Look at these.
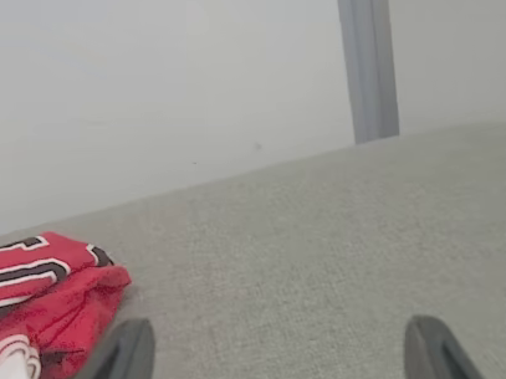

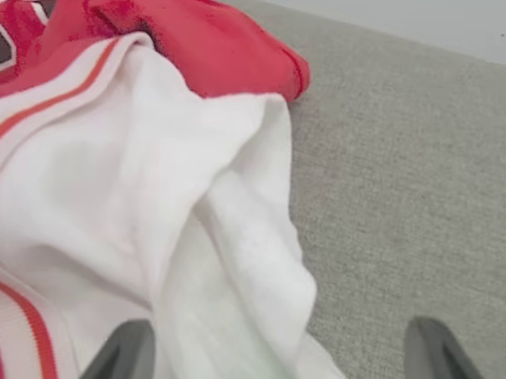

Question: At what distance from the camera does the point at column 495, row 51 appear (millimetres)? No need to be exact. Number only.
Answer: 512

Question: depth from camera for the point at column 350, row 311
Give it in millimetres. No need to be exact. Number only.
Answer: 190

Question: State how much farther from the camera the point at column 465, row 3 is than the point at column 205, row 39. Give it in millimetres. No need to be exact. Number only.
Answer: 287

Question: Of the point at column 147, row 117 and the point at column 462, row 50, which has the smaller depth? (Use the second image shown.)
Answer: point at column 147, row 117

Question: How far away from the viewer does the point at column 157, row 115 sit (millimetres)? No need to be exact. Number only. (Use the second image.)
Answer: 150

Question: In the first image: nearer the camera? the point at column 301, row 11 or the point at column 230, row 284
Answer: point at column 230, row 284

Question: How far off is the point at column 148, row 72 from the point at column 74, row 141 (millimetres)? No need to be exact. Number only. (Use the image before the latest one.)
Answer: 95

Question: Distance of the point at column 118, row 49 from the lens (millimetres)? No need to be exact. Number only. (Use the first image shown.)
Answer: 569

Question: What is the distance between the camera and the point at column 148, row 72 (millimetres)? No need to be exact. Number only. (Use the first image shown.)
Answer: 583

